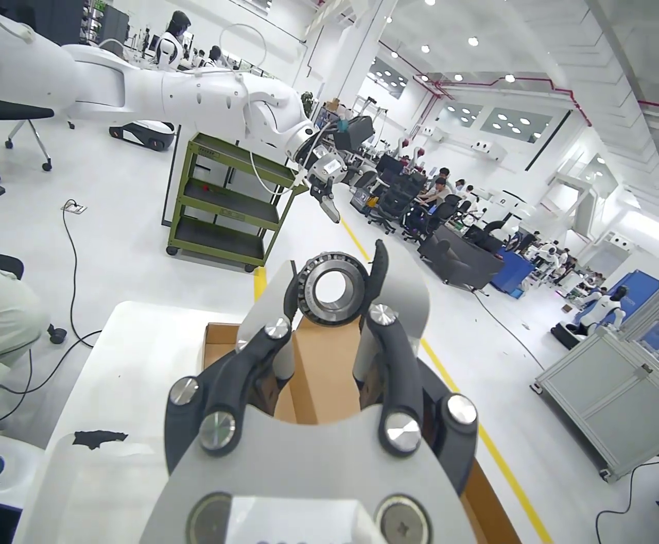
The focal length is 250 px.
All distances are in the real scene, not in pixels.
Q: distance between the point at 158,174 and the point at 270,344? 300 cm
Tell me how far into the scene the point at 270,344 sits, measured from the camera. 8 cm
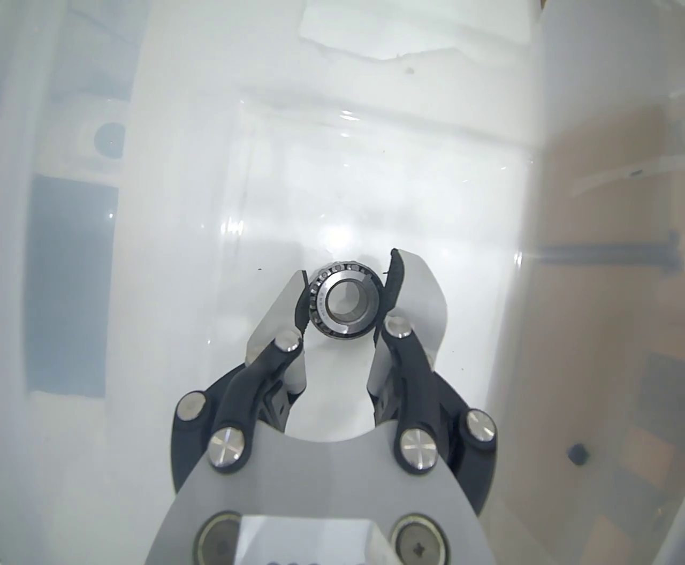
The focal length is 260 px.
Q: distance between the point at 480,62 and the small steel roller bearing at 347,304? 16 cm
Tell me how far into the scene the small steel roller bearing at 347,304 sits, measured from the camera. 13 cm
